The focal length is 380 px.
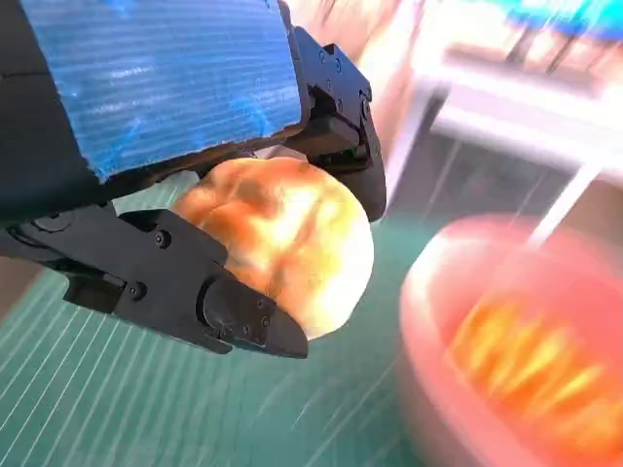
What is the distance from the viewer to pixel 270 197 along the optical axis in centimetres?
11.4

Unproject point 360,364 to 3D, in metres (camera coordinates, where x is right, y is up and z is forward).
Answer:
(0.034, -0.086, 0.256)

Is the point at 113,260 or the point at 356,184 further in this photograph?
the point at 356,184

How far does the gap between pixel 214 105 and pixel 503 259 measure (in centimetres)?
25.3

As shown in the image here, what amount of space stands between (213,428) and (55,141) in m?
0.197

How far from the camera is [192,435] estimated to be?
202 millimetres

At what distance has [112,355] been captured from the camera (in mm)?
226

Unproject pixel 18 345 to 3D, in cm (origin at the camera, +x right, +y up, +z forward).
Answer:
(-16.9, -6.4, 21.9)

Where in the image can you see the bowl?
(438, 341)

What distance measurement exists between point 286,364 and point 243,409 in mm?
39

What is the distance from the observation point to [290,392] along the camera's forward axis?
23.2 cm

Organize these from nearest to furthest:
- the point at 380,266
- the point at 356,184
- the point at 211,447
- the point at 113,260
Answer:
the point at 113,260 → the point at 356,184 → the point at 211,447 → the point at 380,266

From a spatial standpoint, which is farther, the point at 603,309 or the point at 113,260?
the point at 603,309

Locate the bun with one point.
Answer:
(292,233)

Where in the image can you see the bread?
(526,360)

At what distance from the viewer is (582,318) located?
0.252 metres

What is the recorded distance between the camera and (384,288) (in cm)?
31.5

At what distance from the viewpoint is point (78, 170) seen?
0.053 metres

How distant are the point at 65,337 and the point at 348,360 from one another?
0.178 meters

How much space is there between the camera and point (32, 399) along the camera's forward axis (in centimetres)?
20.0
